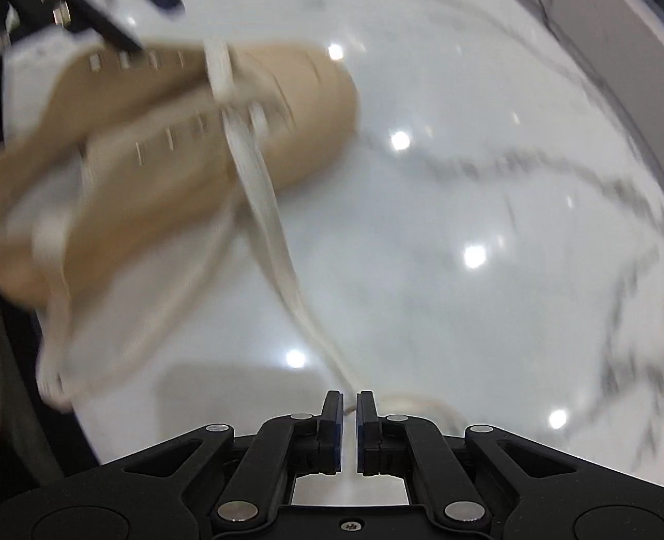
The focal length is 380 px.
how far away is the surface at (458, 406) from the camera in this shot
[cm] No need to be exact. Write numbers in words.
twenty-two centimetres
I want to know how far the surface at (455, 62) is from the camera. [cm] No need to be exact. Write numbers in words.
thirty centimetres
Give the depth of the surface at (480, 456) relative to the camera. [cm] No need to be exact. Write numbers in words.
eight centimetres
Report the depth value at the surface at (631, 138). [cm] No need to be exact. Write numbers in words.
thirty-three centimetres
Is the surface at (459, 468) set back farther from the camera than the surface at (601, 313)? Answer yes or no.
no
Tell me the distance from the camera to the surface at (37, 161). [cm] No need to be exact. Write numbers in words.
sixteen centimetres
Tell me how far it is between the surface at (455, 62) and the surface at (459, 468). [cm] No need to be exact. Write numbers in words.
thirty-four centimetres
